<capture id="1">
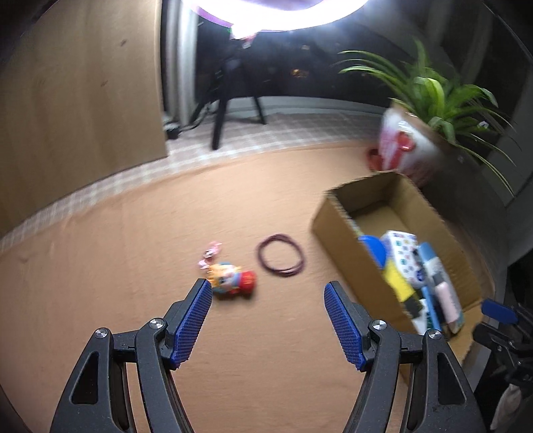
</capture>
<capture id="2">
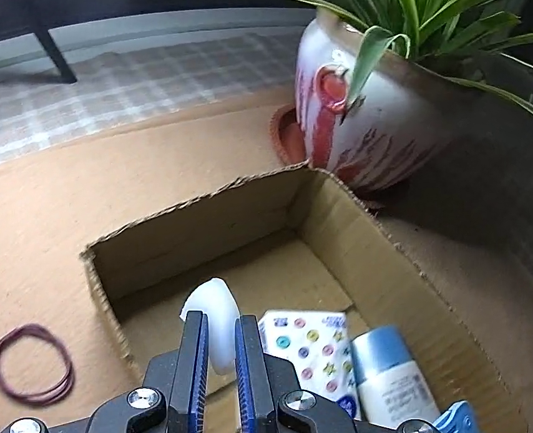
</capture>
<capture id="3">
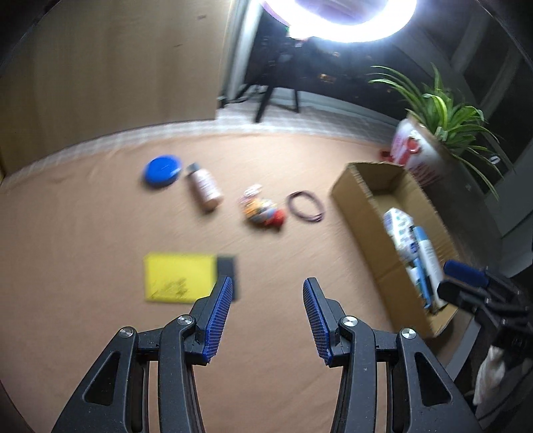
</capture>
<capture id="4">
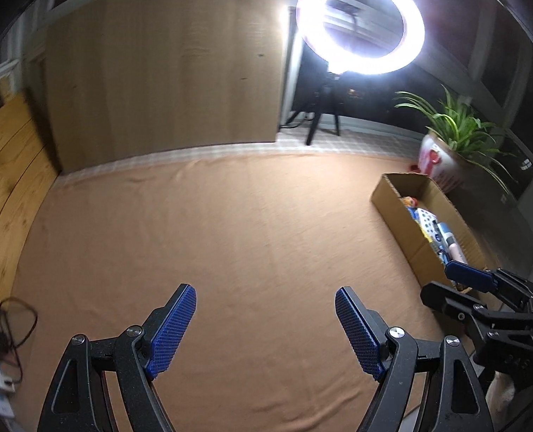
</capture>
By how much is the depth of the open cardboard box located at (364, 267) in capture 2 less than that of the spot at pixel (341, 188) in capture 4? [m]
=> 0.148 m
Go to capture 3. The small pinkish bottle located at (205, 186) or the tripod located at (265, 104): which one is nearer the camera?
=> the small pinkish bottle
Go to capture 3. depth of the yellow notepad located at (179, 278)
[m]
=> 0.189 m
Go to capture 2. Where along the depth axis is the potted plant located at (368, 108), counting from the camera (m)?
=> 0.257 m
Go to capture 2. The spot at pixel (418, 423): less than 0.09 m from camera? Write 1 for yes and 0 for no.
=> 1
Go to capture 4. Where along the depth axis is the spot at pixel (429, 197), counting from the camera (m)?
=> 0.403 m
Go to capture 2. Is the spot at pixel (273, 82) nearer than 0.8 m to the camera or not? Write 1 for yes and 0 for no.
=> 1
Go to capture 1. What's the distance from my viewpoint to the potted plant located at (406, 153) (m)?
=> 0.273 m
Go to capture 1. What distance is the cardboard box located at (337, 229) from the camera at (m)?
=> 0.202 m
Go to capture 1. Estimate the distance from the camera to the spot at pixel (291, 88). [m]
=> 0.479 m
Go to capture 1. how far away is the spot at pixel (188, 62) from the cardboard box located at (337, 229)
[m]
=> 0.377 m
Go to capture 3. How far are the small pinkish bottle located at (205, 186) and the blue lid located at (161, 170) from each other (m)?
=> 0.071 m
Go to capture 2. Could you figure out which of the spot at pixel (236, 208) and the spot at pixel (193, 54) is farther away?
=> the spot at pixel (193, 54)
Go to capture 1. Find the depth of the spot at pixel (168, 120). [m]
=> 0.367 m
